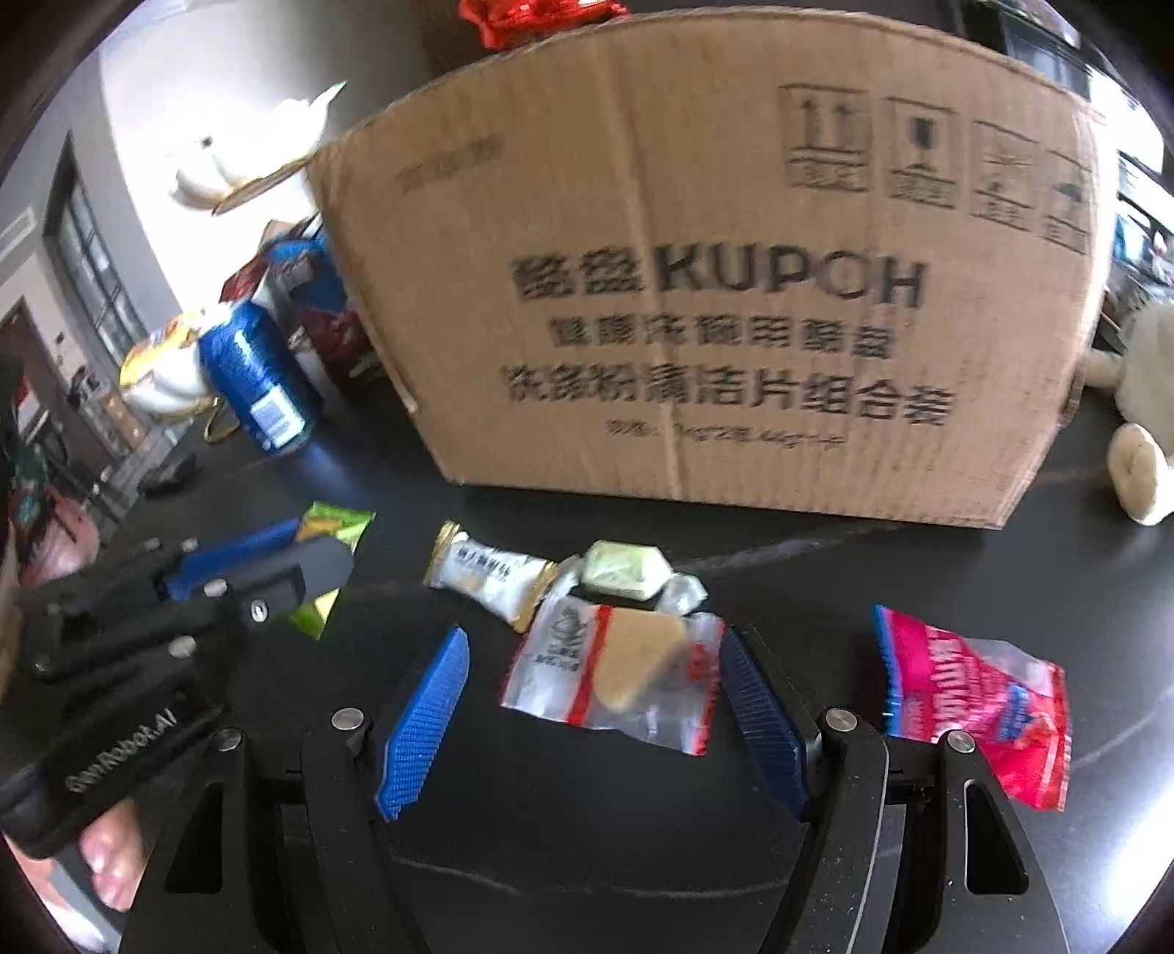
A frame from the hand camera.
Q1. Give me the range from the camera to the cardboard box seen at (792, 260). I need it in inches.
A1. 3.3 inches.

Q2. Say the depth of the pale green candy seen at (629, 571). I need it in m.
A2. 0.144 meters.

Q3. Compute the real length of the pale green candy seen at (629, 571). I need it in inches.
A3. 1.1 inches.

